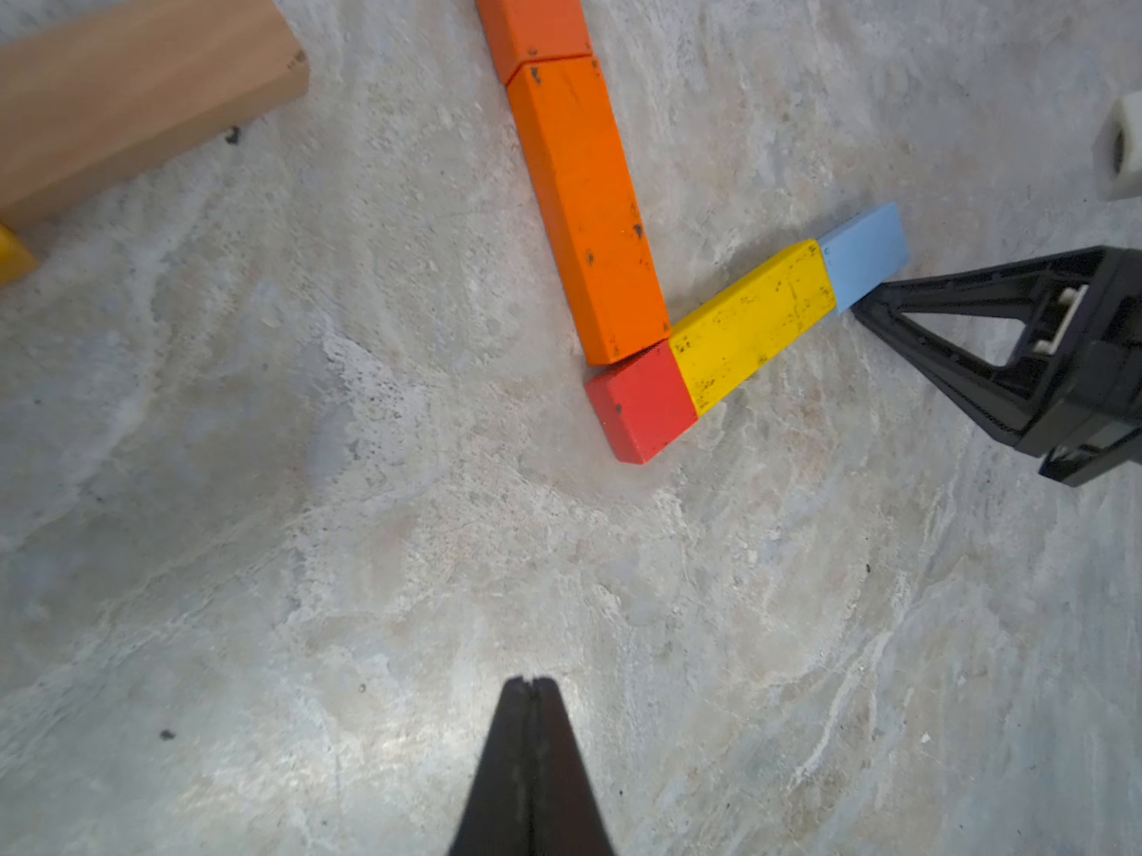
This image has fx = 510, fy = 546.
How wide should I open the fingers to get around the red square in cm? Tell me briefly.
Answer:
About 3.2 cm across.
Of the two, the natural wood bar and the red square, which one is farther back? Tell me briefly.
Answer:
the red square
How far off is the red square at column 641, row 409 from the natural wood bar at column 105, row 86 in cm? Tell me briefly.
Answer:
Just about 15.7 cm.
